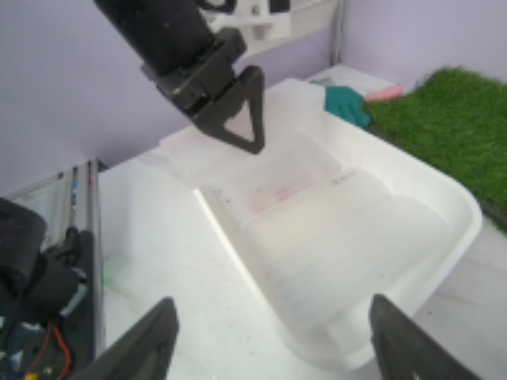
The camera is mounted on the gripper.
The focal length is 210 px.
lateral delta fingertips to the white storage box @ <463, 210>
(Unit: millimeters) Right by 205 mm
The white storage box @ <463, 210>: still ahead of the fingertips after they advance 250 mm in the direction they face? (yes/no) No
